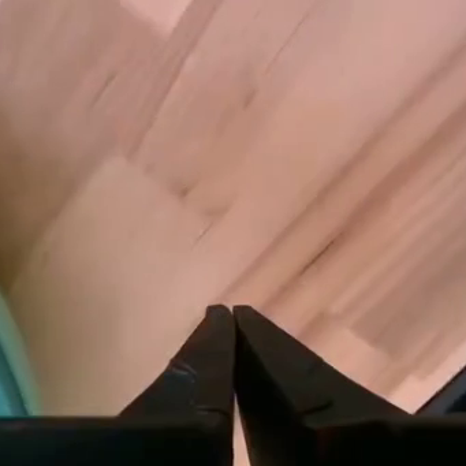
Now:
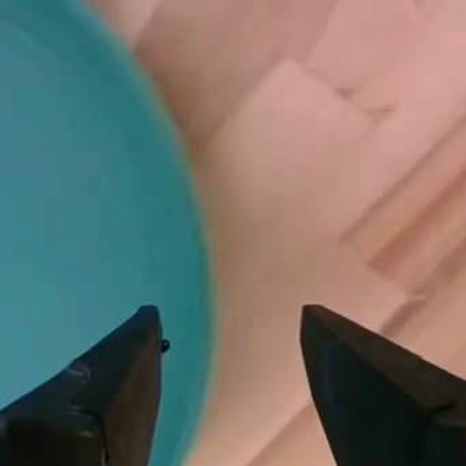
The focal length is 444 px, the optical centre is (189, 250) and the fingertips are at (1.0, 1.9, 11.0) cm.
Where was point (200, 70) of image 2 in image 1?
[25, 151]
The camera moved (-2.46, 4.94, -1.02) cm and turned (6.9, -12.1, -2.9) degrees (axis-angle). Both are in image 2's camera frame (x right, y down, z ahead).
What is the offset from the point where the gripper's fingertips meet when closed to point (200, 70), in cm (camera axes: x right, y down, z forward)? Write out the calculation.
In image 1: (25, 151)
Lens distortion: small
Without the rotation = (25, 151) rotated by (-6.9, 12.1, 2.9) degrees = (131, 204)
Disparity in y = 204 - 70 = 134 px
Pixels from centre = 204 - 250 = -46 px
Depth = (focal length · move down - pixels from centre · move ahead) / disparity = (444 · 4.94 - (-46) · (-1.02)) / 134 = (2193.36 - 46.92) / 134 = 2146.44 / 134 = 16.0 cm
Right of the camera = (x - centre x) · depth / focal length = (200 - 189) · 16.0 / 444 = 0.4 cm
Down from the camera = (y - centre y) · depth / focal length = (70 - 250) · 16.0 / 444 = -6.5 cm
From the fingertips = (right, down, depth) - fingertips = (0.4, -6.5, 16.0) - (1.0, 1.9, 11.0) = (-0.6, -8.4, 5.0) cm
Between the fingers? no
